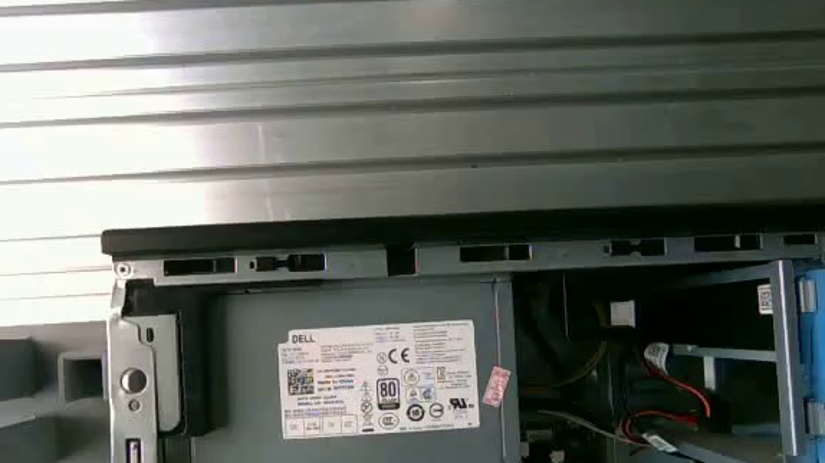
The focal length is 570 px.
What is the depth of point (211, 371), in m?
0.220
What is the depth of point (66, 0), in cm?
38.0
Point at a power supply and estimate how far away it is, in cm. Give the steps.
Location: (367, 378)
Edges: (181, 391), (509, 374)
Span in pixels = √((509 - 181)² + (391 - 374)²) = 328 px
Real span ≈ 12.5 cm
Depth = focal length · real span / span in pixels = 570 · 12.5 / 328 = 21.7 cm
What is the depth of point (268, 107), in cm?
38.1
